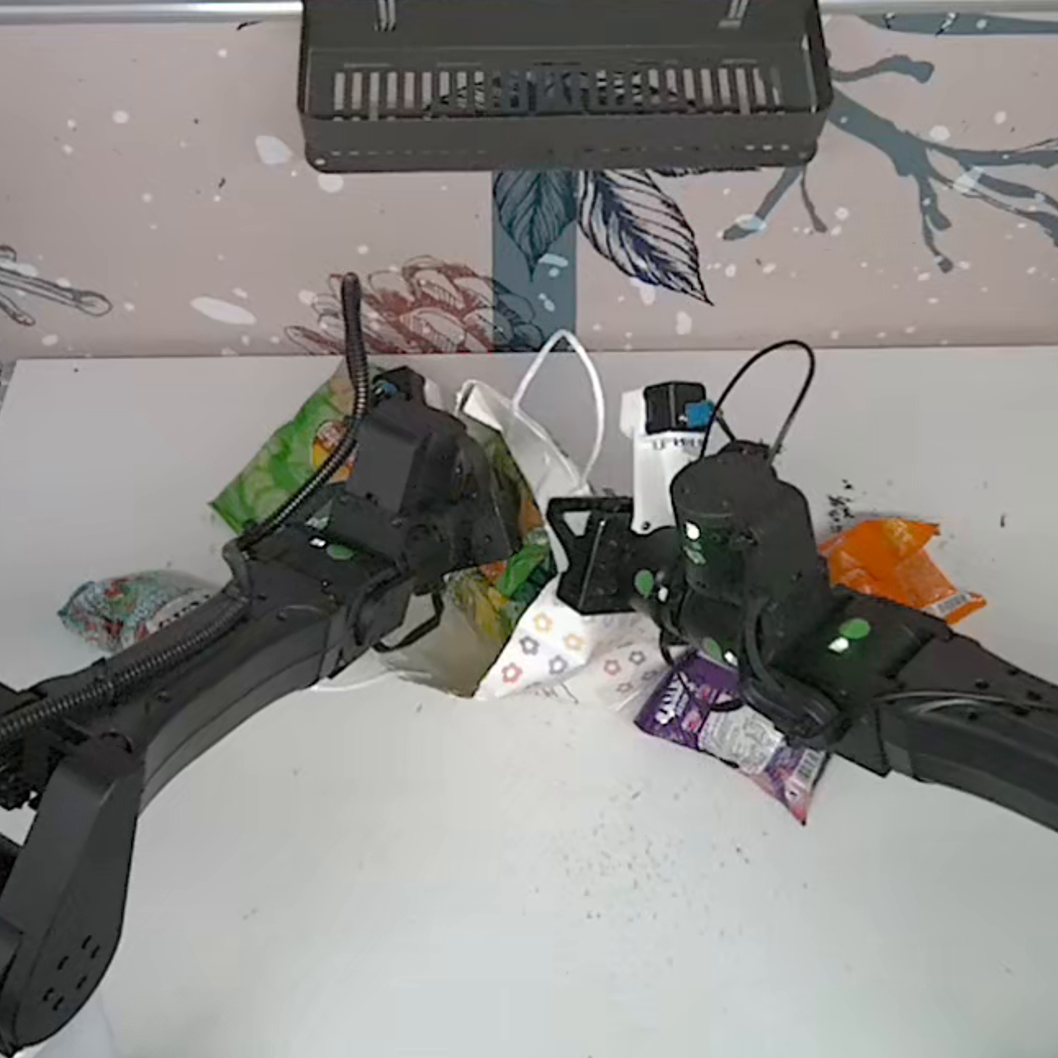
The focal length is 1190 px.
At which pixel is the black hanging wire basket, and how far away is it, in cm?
(385, 90), 94.8 cm
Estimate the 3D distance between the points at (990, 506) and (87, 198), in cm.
89.8
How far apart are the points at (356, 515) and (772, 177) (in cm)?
61.8
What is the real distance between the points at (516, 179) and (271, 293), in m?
0.283
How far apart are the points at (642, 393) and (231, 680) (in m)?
0.308
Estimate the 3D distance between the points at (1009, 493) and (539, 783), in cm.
53.5
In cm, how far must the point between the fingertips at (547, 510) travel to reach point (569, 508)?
3.0
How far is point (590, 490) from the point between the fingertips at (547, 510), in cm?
3.8
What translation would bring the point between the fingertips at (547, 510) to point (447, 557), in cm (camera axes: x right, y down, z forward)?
-6.7, 3.0, -3.1
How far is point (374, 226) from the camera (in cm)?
114.8
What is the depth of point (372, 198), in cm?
112.9
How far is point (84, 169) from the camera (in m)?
1.094
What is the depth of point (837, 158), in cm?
108.2
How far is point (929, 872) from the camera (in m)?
0.883
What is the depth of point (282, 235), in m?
1.162
